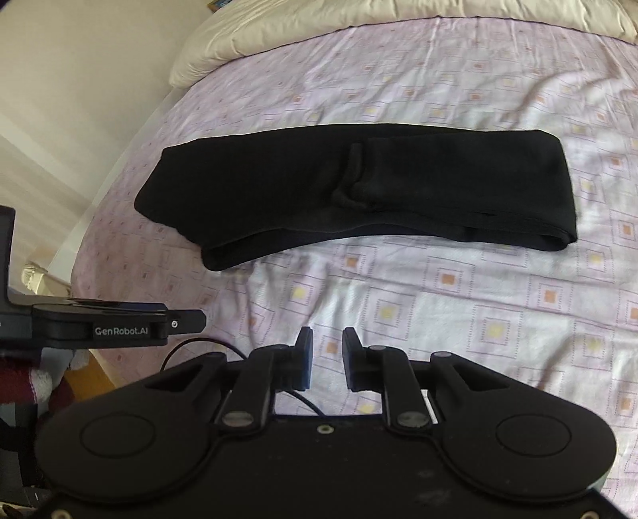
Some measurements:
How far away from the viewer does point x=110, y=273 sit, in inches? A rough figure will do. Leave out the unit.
18
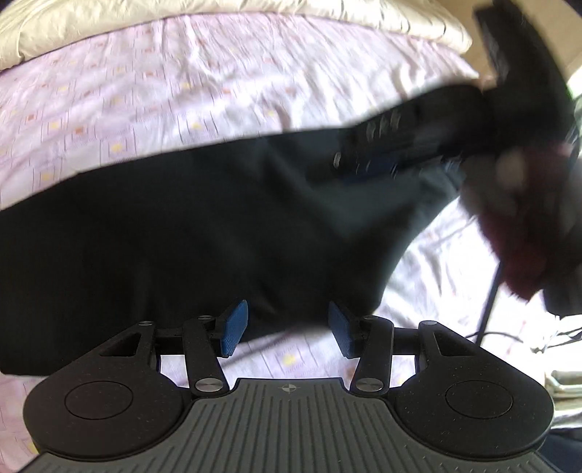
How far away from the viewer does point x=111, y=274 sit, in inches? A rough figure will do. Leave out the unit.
7
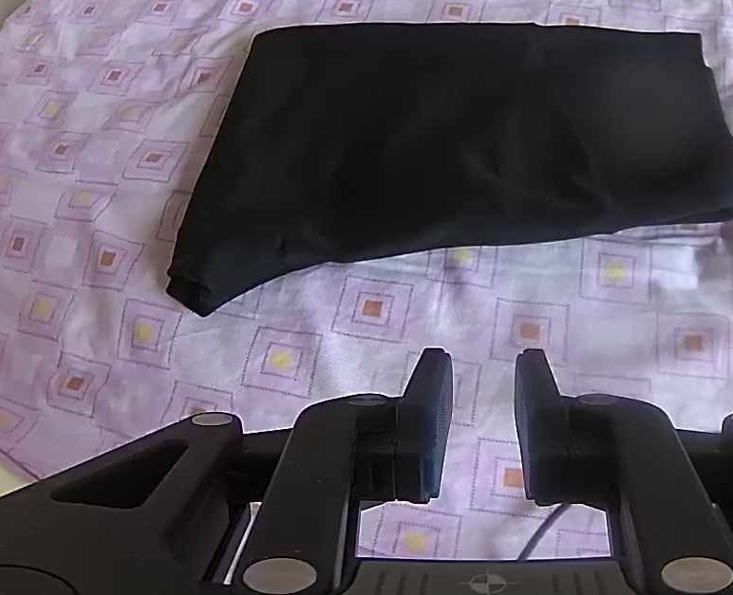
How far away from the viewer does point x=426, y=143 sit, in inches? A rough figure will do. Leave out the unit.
16
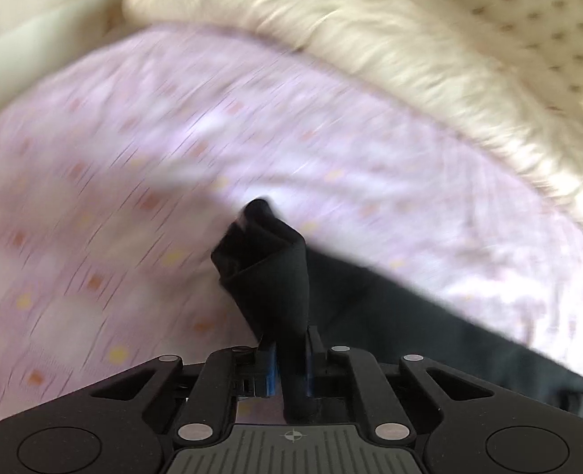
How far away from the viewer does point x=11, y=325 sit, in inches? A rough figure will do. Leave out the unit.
6
